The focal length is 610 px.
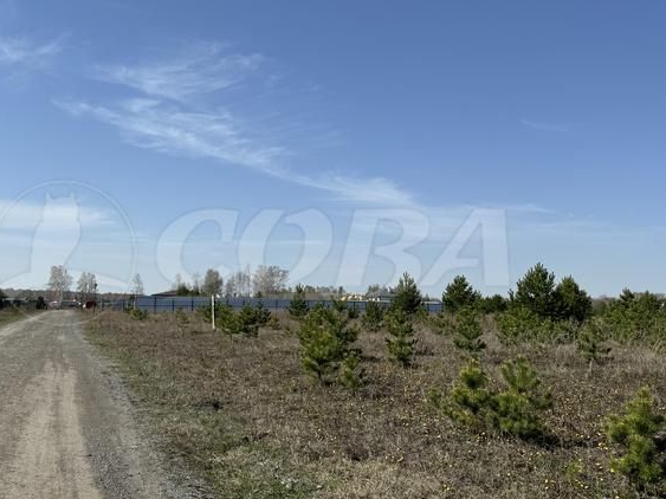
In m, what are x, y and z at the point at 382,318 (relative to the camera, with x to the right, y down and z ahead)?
(2.77, 4.00, 35.46)

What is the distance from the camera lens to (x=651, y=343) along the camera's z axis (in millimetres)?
22474

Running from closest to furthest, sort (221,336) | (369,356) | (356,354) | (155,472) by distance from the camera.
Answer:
(155,472), (356,354), (369,356), (221,336)

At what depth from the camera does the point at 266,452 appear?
9.09 m

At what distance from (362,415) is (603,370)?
8.15 meters

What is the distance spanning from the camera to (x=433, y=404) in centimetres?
1138

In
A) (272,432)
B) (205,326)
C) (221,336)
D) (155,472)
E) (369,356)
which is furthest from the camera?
(205,326)

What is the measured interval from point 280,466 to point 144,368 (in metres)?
11.9

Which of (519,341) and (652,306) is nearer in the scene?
(519,341)

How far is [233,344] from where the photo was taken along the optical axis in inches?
1069

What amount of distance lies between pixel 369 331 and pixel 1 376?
21.7 metres

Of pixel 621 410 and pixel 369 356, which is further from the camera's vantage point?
pixel 369 356

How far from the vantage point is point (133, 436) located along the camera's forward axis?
987 centimetres

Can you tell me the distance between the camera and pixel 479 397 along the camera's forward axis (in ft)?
31.2

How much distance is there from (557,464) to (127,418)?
297 inches

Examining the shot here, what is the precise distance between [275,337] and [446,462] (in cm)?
2292

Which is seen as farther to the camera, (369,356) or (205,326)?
(205,326)

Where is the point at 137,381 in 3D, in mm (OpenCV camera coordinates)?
(-5331, 3617, 16268)

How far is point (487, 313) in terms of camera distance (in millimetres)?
49400

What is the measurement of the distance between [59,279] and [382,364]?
37.1 m

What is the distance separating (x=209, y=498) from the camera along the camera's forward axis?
23.0 feet

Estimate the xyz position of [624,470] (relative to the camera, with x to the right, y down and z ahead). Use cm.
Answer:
(309, 237, 691)

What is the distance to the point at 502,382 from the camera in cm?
1470
